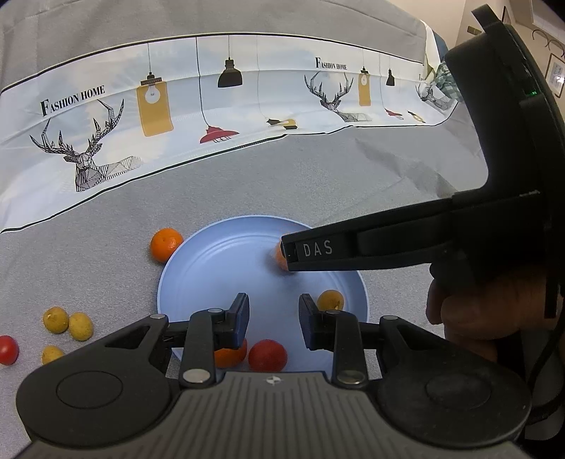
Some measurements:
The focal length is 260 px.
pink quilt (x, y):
Not in frame.
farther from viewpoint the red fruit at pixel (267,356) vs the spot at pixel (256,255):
The spot at pixel (256,255).
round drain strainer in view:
No.
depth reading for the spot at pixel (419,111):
844 mm.
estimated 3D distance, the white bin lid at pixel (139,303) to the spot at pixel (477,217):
Not found.
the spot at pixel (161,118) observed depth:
440 mm.
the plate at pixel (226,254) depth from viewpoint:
279 mm.
